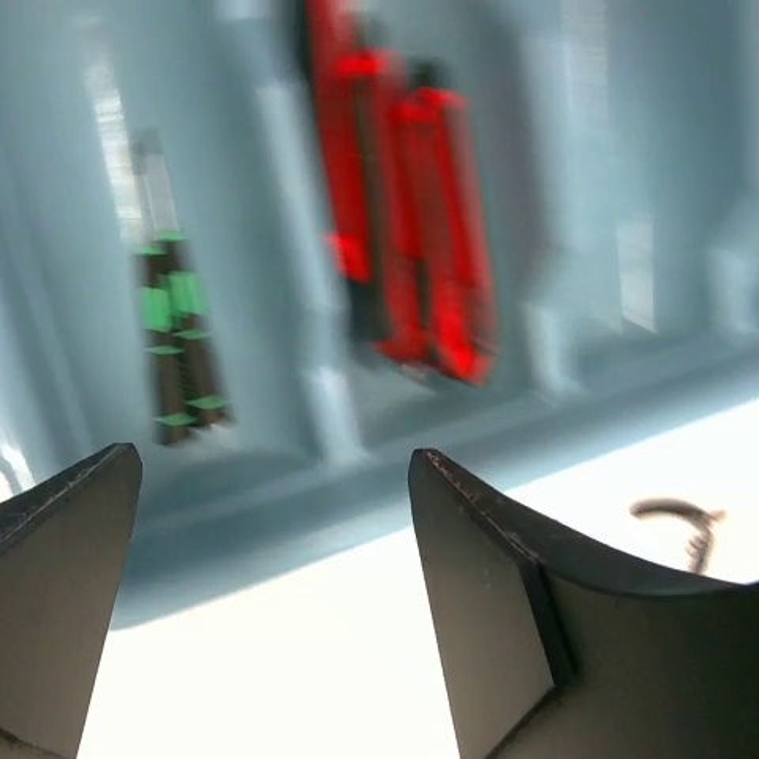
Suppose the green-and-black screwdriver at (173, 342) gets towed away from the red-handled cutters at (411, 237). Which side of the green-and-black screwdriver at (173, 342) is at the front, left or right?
Left.

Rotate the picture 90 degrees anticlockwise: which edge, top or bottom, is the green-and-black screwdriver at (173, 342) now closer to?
Bottom.

